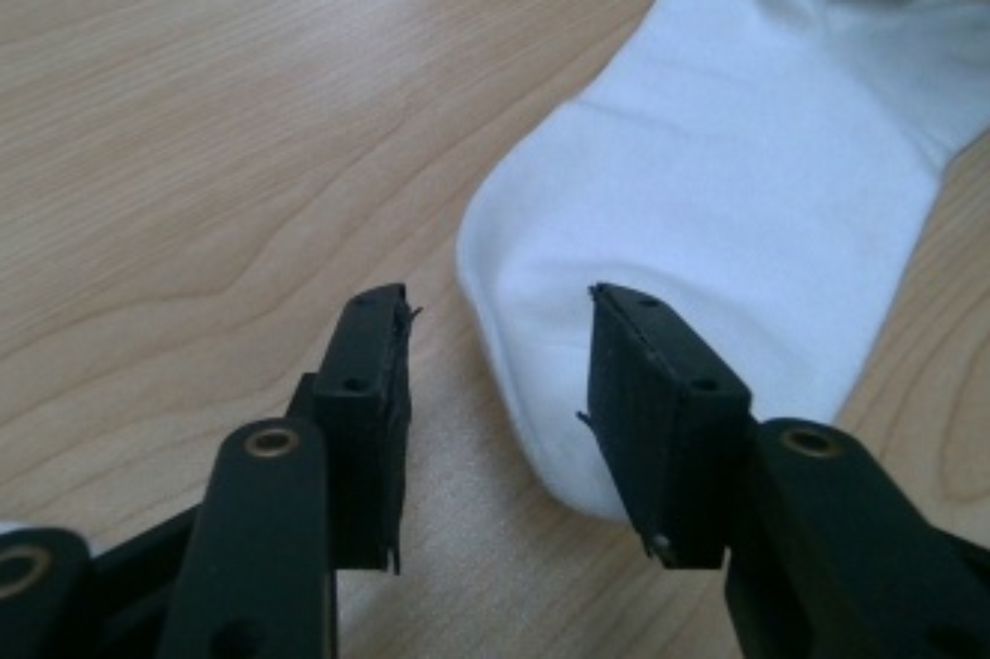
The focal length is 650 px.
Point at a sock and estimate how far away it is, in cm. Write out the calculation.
Position in the image: (723, 186)
Edge pixels: (553, 116), (884, 312)
Apparent size = √((884 - 553)² + (312 - 116)²) = 385 px
True size ≈ 8.1 cm
Distance from the camera = focal length · true size / apparent size = 650 · 8.1 / 385 = 13.7 cm
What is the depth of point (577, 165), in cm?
13.9
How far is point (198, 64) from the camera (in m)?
0.168
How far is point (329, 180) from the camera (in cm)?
14.9
